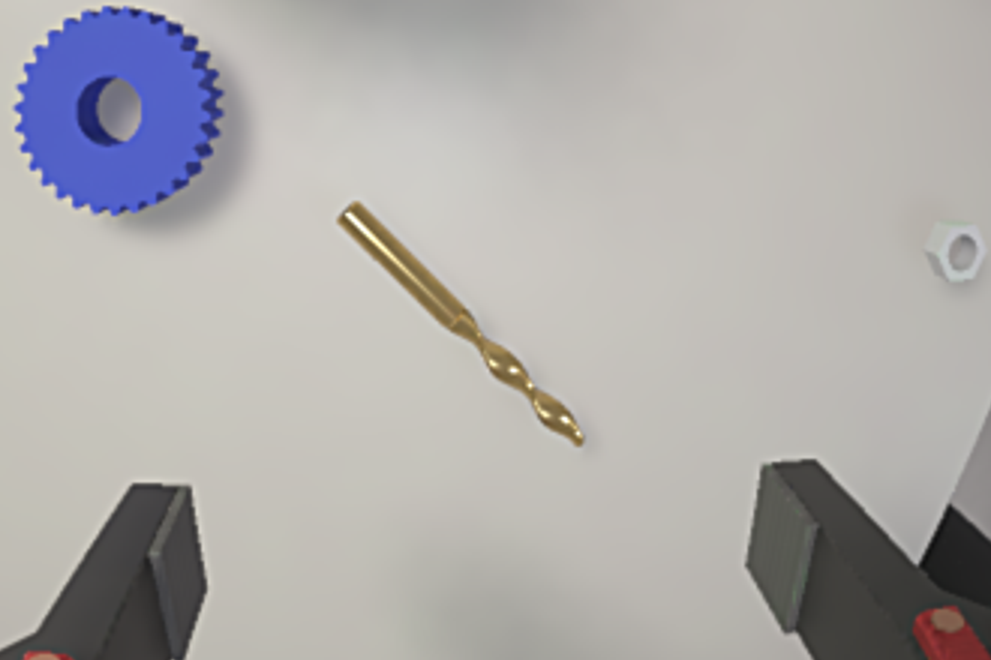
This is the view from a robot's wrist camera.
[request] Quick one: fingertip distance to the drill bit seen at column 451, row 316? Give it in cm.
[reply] Approximately 8.6 centimeters.
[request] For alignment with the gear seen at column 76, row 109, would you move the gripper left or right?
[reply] Left.
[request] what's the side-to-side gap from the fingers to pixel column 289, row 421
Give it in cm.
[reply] Left: 4.6 centimeters.
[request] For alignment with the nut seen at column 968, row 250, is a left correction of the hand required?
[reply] Nope.
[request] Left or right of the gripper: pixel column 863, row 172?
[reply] Right.
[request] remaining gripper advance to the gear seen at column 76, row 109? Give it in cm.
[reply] Approximately 7.9 centimeters.
